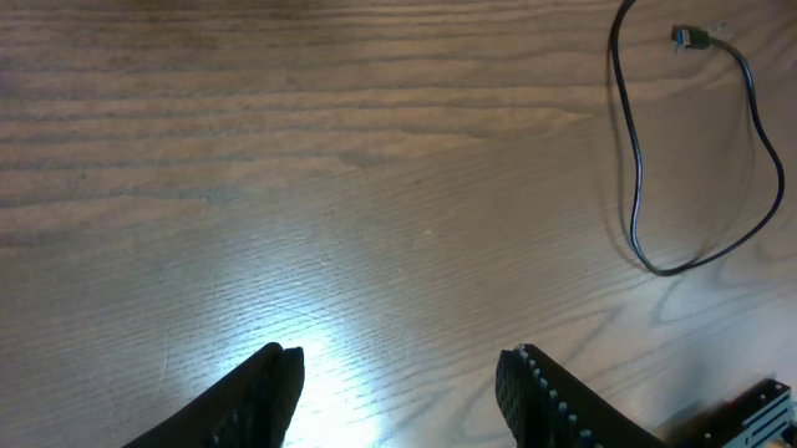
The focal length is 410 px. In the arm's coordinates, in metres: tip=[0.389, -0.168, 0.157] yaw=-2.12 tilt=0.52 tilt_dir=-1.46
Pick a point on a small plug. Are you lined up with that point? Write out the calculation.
Small plug: pixel (690, 37)
Spot straight below the gripper: (286, 243)
Gap right in the picture ≈ 0.345 m
Gap up in the picture ≈ 0.159 m
Picture right, in the arm's axes = (cos(yaw), sin(yaw)) = (cos(-2.12), sin(-2.12)) = (-0.522, -0.853)
Picture up, in the arm's axes = (-sin(yaw), cos(yaw)) = (0.853, -0.522)
Move = gap right × picture right + gap up × picture up = 0.345 × (-0.522, -0.853) + 0.159 × (0.853, -0.522) = (-0.044, -0.377) m
New position = tip + move = (0.389, -0.168) + (-0.044, -0.377) = (0.345, -0.545) m
Distance to move = √((-0.044)² + (-0.377)²) = 0.380 m
Lined up (within 0.02 m)? 0.380 ≥ 0.02, so no
